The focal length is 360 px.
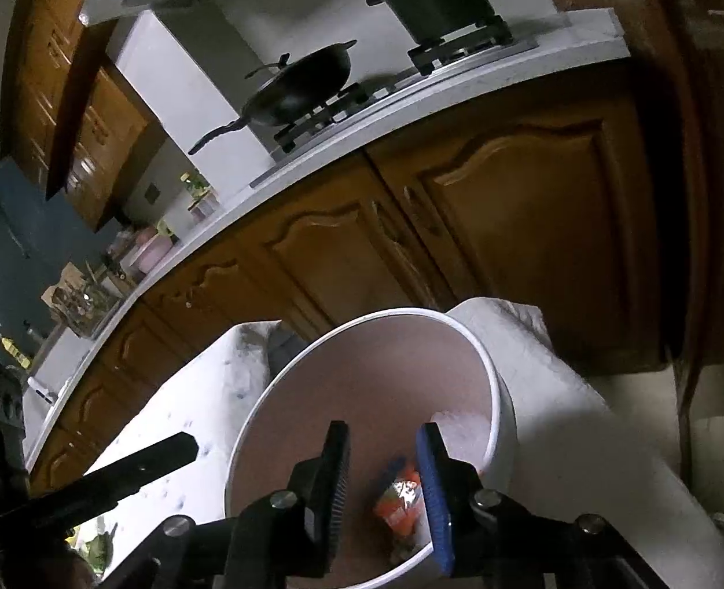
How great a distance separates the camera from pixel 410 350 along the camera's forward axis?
10.71 inches

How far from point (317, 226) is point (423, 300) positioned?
0.287 metres

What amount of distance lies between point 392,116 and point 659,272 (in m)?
0.544

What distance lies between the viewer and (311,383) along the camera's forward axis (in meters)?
0.288

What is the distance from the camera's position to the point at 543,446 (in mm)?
323

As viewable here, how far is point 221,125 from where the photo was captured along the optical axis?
99.8 cm

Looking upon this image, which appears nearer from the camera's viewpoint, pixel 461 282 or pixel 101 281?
pixel 461 282

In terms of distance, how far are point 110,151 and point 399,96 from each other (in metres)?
1.357

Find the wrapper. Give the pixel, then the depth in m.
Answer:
(399, 507), 0.272 m

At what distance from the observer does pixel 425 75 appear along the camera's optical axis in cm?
61.7

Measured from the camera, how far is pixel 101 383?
1.217 m

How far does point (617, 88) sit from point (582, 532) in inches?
21.26

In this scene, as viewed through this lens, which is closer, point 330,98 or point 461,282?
point 461,282

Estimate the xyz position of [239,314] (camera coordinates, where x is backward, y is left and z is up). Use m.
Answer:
(-1.159, 0.414, -0.062)

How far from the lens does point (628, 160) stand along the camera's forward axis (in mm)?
400

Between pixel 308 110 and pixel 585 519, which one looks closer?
pixel 585 519

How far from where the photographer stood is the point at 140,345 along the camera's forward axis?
4.570 feet

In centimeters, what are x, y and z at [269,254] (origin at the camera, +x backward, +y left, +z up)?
(-88.8, 23.6, 10.5)
